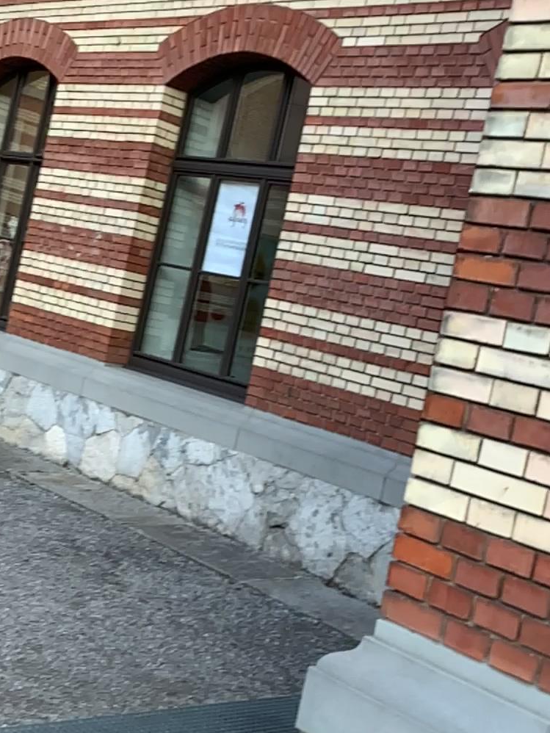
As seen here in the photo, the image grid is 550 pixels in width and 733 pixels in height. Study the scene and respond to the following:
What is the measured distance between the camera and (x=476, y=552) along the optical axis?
273 cm

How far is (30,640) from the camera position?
4900 mm

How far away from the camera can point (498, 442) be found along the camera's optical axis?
2.71 m

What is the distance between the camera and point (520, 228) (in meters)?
2.74

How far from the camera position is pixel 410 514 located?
2.89 m

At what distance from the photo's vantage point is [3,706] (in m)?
4.43

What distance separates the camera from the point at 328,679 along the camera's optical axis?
2872 millimetres

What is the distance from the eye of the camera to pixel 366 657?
286 cm

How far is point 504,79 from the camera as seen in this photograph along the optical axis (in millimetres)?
2832

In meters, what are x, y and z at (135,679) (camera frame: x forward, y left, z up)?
(4.96, 0.59, -1.31)
